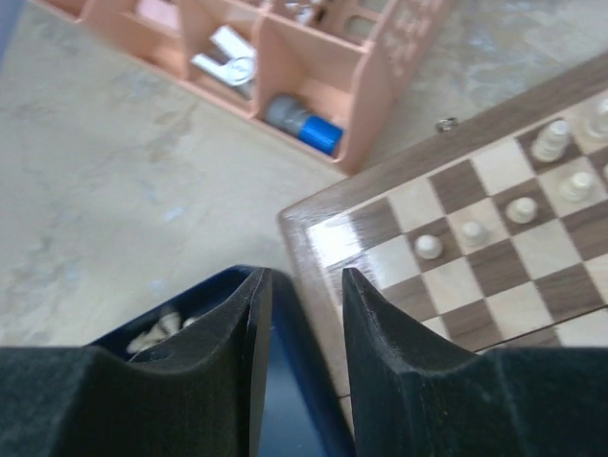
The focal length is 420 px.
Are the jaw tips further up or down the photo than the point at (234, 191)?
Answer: down
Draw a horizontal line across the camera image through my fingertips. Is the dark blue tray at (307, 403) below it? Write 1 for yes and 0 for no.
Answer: 1
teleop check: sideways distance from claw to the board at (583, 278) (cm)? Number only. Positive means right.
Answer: +16.6
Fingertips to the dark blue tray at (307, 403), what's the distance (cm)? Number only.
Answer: 15.3
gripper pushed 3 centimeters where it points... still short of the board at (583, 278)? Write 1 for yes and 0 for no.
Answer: 1
